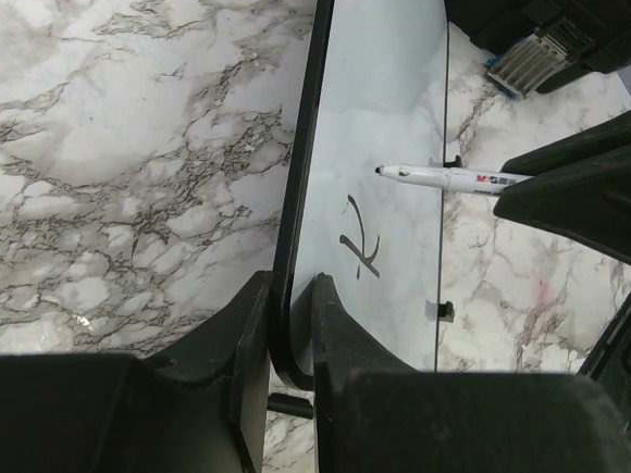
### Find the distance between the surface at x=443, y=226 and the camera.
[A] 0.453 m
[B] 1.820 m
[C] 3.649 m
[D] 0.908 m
[A]

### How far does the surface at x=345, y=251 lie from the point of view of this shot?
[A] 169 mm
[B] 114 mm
[A]

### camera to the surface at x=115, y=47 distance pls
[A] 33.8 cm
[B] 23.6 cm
[A]

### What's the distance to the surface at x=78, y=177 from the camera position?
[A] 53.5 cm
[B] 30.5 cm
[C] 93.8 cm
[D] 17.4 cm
[B]

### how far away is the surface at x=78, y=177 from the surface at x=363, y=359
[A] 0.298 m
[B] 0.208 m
[A]

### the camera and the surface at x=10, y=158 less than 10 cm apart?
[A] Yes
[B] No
[B]

